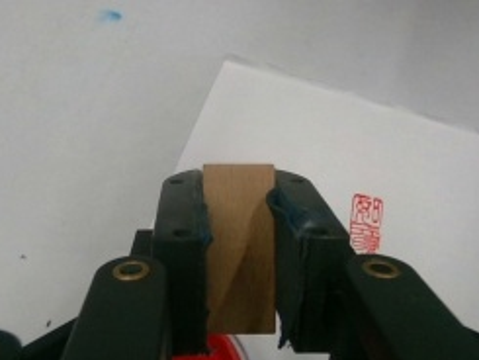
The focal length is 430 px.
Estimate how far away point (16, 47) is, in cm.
22.0
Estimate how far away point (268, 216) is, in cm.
10.2
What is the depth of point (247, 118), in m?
0.201
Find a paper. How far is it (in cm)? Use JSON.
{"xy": [419, 180], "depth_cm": 18.8}
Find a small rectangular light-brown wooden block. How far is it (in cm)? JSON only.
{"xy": [237, 184], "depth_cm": 10.2}
